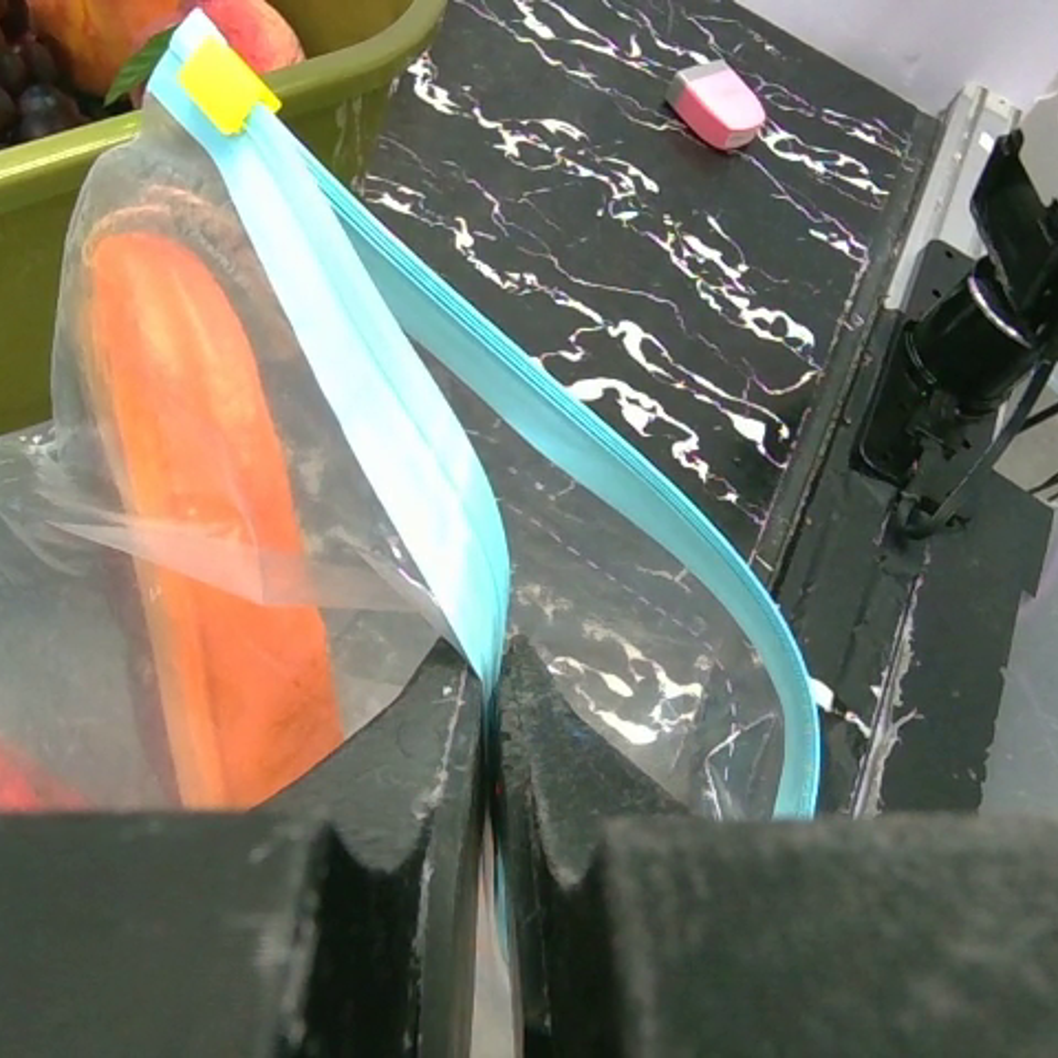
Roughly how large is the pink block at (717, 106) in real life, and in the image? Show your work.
True size ≈ 6.0 cm
Endpoints: (683, 71), (751, 140)
Size in the image = √((751 − 683)² + (140 − 71)²) = 97 px
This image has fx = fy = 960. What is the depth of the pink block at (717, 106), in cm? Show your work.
Distance from the camera = focal length × true size ÷ size in the image = 960 × 6.0 ÷ 97 = 59.4 cm
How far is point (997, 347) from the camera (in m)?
0.477
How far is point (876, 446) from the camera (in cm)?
49.3
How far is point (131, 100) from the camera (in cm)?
36.9
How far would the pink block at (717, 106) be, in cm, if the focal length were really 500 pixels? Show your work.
Distance from the camera = focal length × true size ÷ size in the image = 500 × 6.0 ÷ 97 = 30.9 cm
